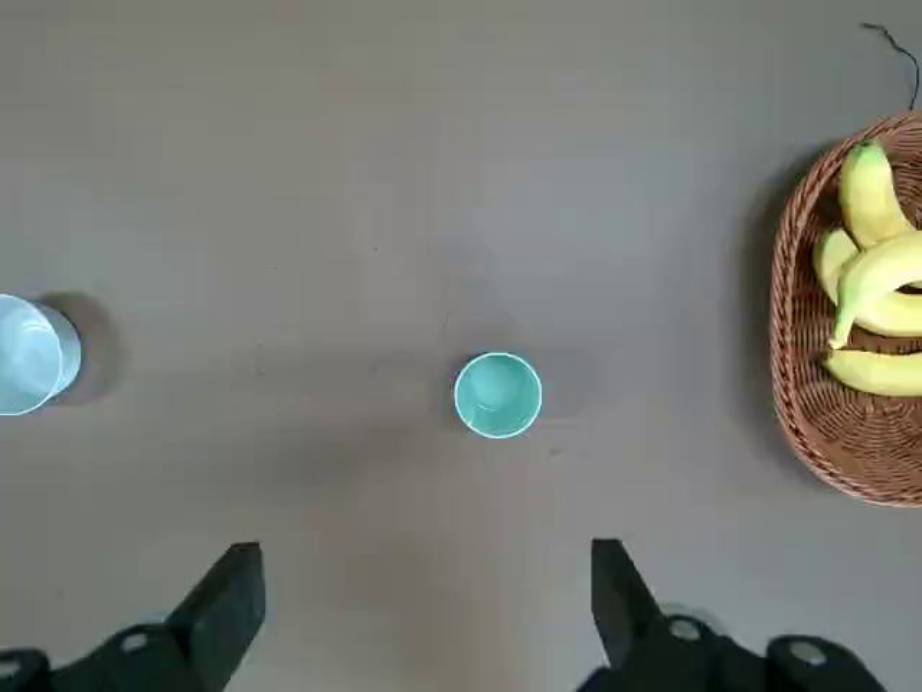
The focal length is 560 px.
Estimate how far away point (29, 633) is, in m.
0.623
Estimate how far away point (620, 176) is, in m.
0.547
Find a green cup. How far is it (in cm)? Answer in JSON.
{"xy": [497, 388], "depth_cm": 56.1}
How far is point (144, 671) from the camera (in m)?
0.090
